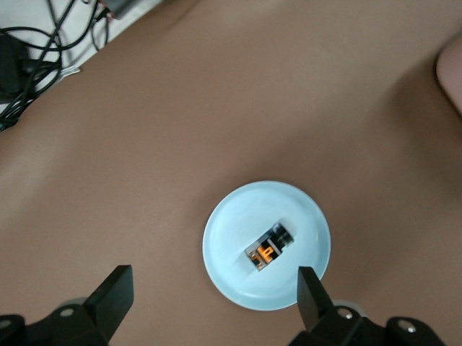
* **hand lateral shift for the blue plate @ (x=238, y=277) (millimeters; use signs: + is left):** -18
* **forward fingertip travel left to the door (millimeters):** not visible
